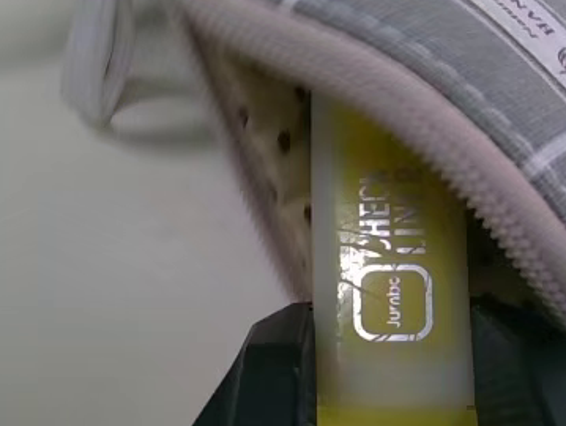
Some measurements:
**Question:** Looking at this photo, is the spot at <382, 379> farther from the camera than the spot at <54, 109>?
1: Yes
2: No
**Answer:** 2

**Question:** Checking: how far is the highlighter near <393, 346> from the spot at <530, 174>?
1: 2 cm
2: 3 cm
**Answer:** 2

**Question:** How far does the camera sit from the highlighter near <393, 346>?
1: 5 cm
2: 9 cm
3: 1 cm
4: 2 cm
**Answer:** 2

**Question:** What's the range from the camera to the spot at <530, 174>?
1: 7 cm
2: 4 cm
**Answer:** 1

**Question:** Estimate the distance from the camera to the spot at <412, 104>.
1: 12 cm
2: 8 cm
**Answer:** 2

